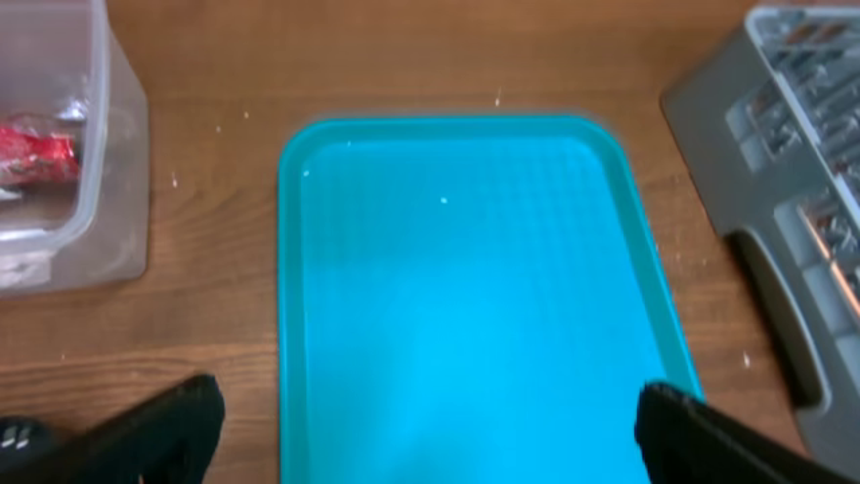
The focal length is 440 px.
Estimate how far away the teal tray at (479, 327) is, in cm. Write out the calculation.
Actual size ≈ 30.1 cm
Edge pixels: (278, 299), (669, 299)
Apparent size = 669 - 278 = 391 px
Depth = focal length * actual size / apparent size = 440 * 30.1 / 391 = 33.9 cm
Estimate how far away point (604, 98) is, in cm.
44.0
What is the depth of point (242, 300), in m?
0.314
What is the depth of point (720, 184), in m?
0.393
